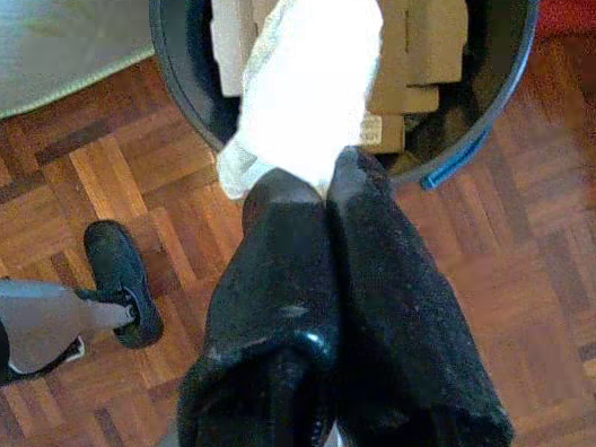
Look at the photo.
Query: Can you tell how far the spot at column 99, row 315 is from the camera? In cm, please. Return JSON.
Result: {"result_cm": 55.8}
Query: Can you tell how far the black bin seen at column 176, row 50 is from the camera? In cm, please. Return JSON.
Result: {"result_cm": 38.8}
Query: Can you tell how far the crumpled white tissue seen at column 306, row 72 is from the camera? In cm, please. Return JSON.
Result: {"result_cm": 9.4}
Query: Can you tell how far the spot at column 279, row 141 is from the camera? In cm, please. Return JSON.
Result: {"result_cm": 8.9}
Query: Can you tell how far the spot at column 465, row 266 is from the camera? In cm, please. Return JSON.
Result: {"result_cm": 67.9}
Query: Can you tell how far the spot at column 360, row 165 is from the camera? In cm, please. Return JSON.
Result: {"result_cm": 8.1}
